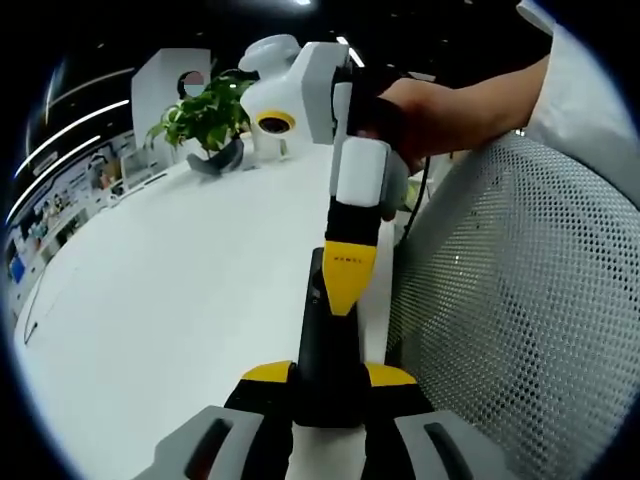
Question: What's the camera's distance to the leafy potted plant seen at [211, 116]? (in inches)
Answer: 16.7 inches

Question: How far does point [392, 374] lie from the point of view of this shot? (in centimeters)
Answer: 8.8 centimeters

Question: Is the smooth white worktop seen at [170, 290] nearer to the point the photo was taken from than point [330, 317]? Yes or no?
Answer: no

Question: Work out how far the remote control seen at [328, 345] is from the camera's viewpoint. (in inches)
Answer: 4.5 inches

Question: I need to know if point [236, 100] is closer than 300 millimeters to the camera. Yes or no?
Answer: no

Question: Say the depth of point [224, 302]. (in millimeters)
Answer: 171 millimeters

